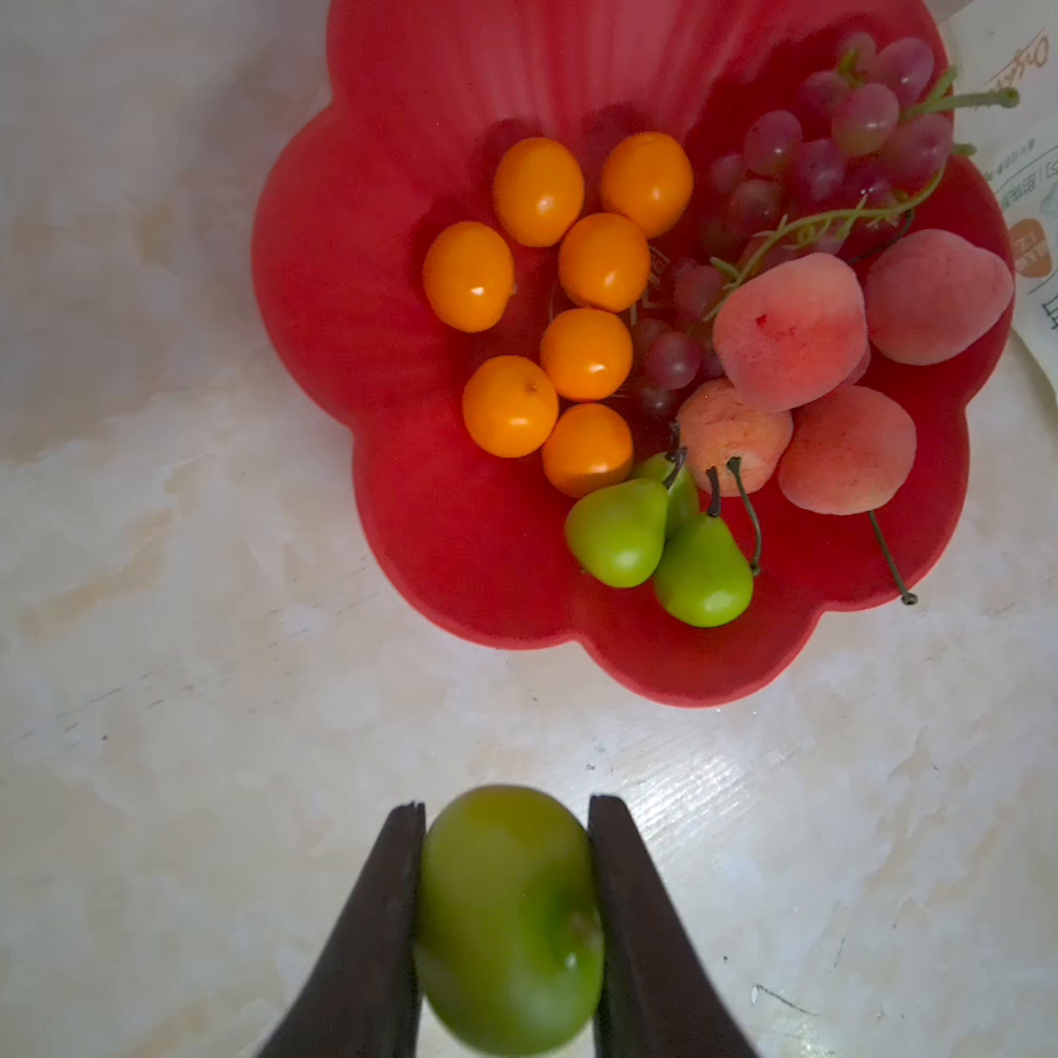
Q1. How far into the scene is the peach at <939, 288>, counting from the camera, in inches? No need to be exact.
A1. 8

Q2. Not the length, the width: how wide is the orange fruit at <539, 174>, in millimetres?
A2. 31

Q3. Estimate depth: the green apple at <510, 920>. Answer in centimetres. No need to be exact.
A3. 8

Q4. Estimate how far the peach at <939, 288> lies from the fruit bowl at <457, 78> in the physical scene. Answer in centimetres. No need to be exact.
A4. 17

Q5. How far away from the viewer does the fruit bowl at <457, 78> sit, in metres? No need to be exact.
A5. 0.19

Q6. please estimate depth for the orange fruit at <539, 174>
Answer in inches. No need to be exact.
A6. 8

